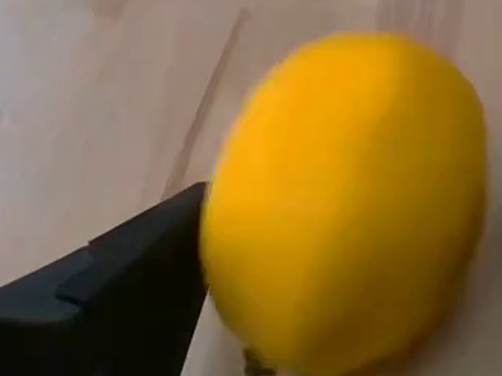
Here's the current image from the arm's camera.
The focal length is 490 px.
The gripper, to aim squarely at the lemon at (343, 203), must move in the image up.
